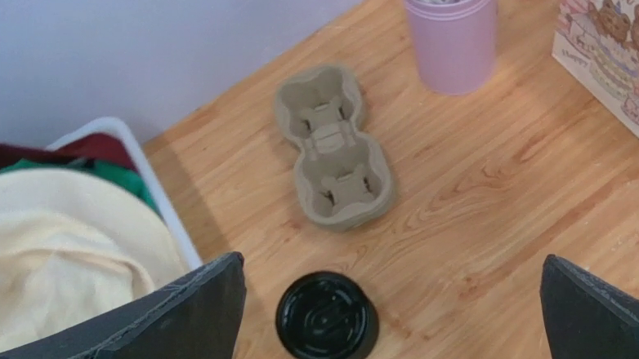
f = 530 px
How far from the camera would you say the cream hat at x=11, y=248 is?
50.3 cm
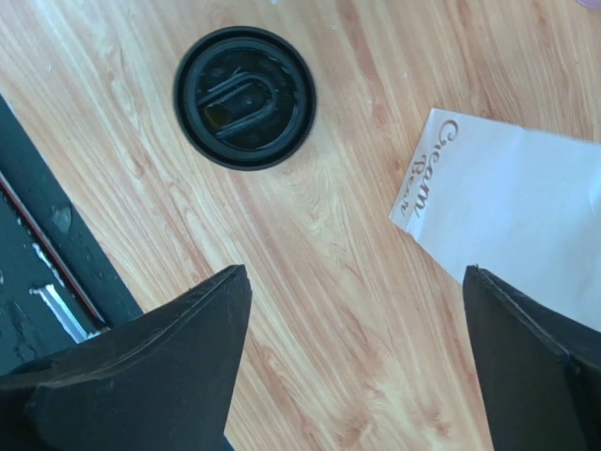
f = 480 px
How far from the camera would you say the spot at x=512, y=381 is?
9.7 cm
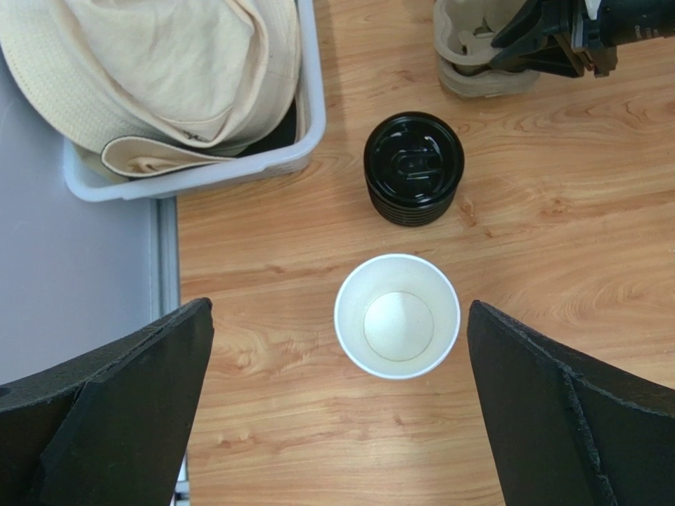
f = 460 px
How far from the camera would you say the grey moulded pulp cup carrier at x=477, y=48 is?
47.6 cm
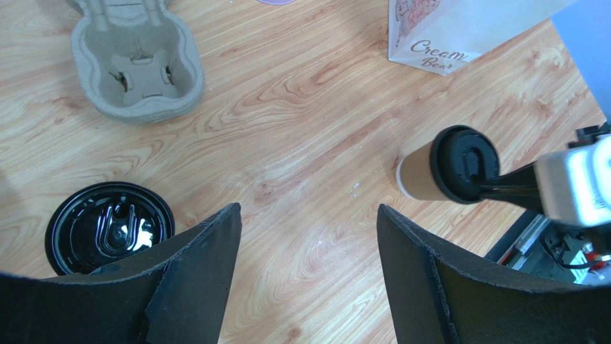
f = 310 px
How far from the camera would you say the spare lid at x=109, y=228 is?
24.9 cm
